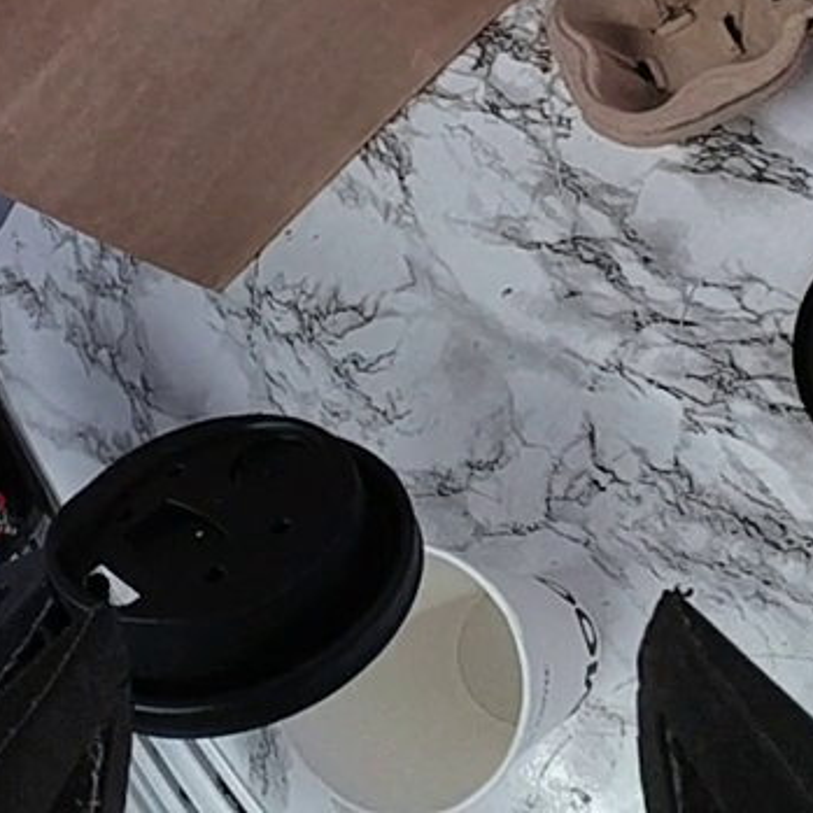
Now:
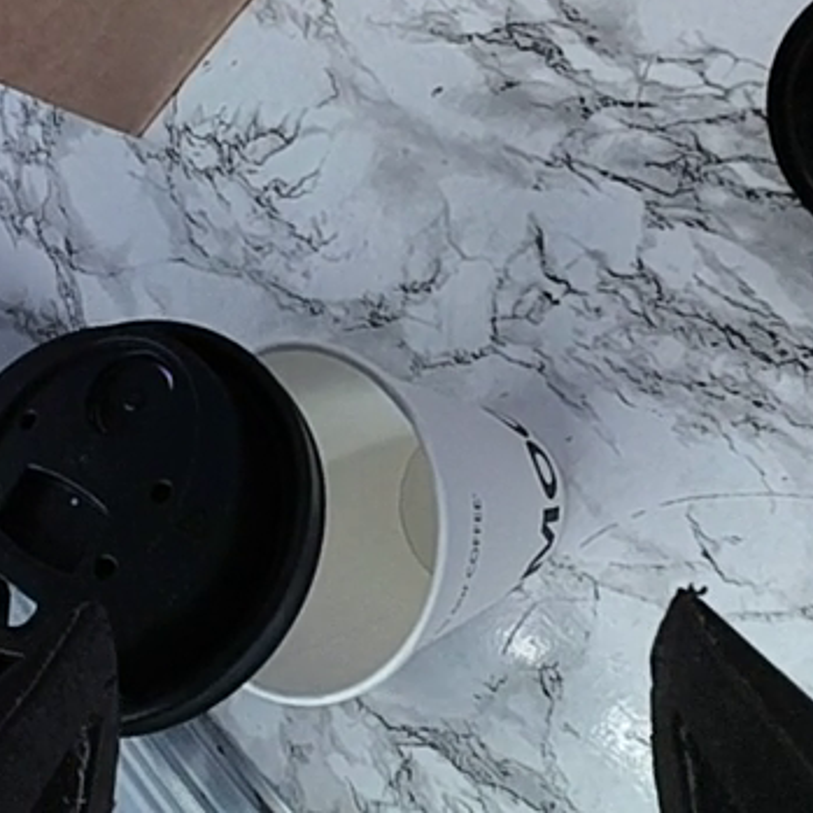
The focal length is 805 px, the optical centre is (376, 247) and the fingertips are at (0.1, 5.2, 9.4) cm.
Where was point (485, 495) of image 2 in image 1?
[548, 655]
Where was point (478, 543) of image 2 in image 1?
[546, 696]
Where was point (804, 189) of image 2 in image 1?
out of view
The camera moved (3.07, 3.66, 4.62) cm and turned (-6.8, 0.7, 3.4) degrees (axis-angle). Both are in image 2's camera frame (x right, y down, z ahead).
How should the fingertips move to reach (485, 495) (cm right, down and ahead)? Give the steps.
Match in image 1: (548, 655)
Lens distortion: too large to triangulate
Estimated depth ≈ 18.3 cm
Right of the camera ≈ 2.6 cm
Down from the camera ≈ 5.8 cm
Offset = (right, down, depth) − fingertips = (2.6, 5.8, 18.3) − (0.1, 5.2, 9.4) = (2.5, 0.6, 8.9) cm
Would the fingertips close on that exact spot? no
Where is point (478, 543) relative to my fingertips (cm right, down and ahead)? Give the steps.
Match in image 1: (546, 696)
Lens distortion: too large to triangulate
Estimated depth ≈ 17.3 cm
Right of the camera ≈ 2.3 cm
Down from the camera ≈ 6.7 cm
Offset = (right, down, depth) − fingertips = (2.3, 6.7, 17.3) − (0.1, 5.2, 9.4) = (2.2, 1.5, 7.9) cm
Would the fingertips close on that exact spot? no
